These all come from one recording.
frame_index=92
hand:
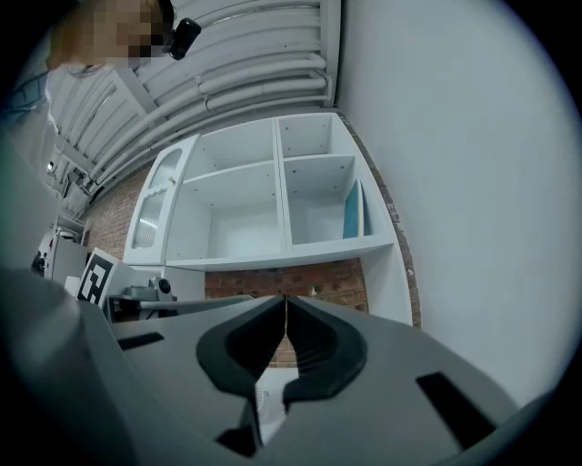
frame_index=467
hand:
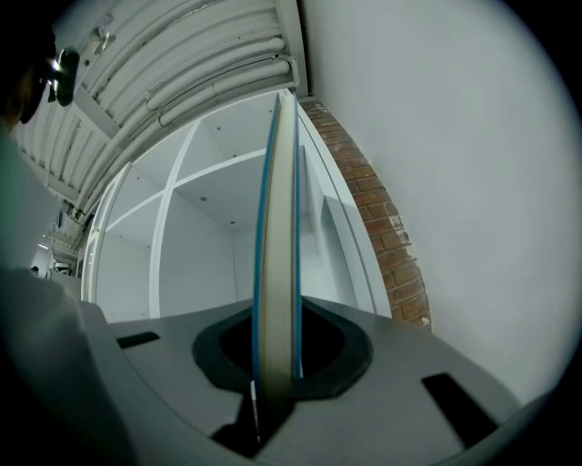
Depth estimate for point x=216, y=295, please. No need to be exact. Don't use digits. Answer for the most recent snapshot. Twenty-eight centimetres
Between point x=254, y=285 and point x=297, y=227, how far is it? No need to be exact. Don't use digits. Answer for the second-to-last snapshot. Thirty-four centimetres
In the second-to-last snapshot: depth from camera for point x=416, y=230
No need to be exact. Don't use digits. Fifty-three centimetres
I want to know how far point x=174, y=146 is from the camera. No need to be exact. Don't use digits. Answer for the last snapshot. Thirty-nine centimetres
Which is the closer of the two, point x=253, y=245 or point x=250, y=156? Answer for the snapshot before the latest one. Point x=253, y=245
